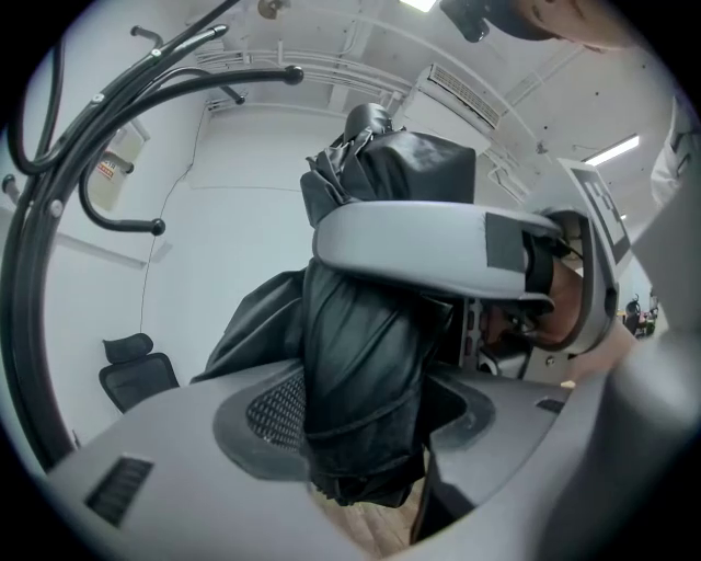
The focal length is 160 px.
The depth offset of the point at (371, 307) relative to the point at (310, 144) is -1.114 m.
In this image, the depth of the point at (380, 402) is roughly 0.081 m.
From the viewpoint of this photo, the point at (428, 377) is 0.085 m away.
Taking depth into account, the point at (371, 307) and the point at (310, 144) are 1.683 m apart.
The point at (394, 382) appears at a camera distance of 0.082 m.
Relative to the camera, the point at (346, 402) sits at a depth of 0.084 m.
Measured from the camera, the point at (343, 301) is 0.094 m away.
